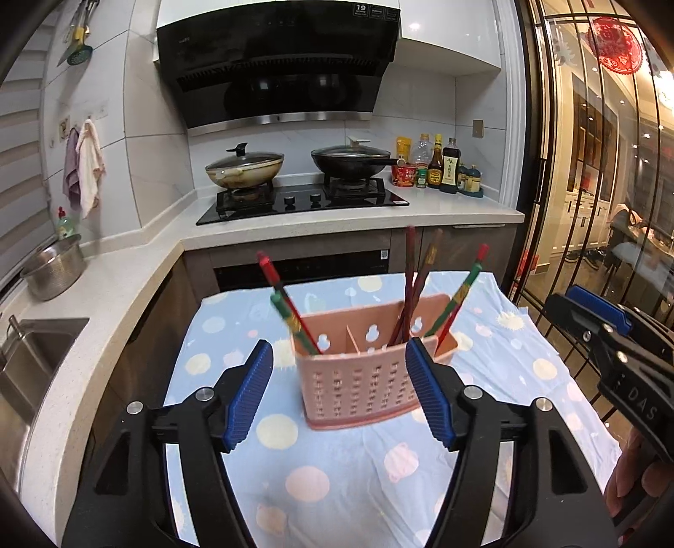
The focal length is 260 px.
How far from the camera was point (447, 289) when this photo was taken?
53.9cm

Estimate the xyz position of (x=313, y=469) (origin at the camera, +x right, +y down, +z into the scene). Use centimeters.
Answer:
(-2.8, 22.4, 23.5)

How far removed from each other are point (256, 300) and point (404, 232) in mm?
548

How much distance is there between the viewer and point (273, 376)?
13.93 inches

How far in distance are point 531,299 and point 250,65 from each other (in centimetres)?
155.7

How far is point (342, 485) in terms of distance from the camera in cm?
21.7

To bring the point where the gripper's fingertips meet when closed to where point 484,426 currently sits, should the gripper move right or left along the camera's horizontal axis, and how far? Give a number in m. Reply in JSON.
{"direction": "right", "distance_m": 0.043}

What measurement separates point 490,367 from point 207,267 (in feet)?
2.62

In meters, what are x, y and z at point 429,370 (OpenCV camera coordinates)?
(0.035, 0.037, 0.089)

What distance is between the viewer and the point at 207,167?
2.762ft

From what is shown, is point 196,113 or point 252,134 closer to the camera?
point 196,113

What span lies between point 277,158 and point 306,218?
1.019ft

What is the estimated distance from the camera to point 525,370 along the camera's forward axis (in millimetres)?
331

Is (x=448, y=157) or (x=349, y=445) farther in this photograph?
(x=448, y=157)

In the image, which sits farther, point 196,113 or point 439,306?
point 196,113

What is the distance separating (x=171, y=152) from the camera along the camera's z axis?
32.99 inches

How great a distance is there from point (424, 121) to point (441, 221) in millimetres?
744

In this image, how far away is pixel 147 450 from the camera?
0.156ft

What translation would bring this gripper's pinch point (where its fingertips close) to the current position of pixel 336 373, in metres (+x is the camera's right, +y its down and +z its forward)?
(0.000, 0.058, 0.100)

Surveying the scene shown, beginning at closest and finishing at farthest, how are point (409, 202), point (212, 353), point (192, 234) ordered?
point (212, 353), point (192, 234), point (409, 202)

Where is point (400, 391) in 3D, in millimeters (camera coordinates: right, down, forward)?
(73, 137, 273)

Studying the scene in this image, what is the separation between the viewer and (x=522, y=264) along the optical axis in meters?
1.01

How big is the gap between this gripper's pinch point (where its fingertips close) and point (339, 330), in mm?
152

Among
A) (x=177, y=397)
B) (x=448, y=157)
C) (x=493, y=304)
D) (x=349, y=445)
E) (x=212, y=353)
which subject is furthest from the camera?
(x=448, y=157)

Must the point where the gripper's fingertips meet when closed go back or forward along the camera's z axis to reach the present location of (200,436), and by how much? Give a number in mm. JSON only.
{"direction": "back", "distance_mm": 76}

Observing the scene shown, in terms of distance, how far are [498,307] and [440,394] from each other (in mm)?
518

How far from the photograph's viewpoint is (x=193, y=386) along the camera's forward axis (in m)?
0.32
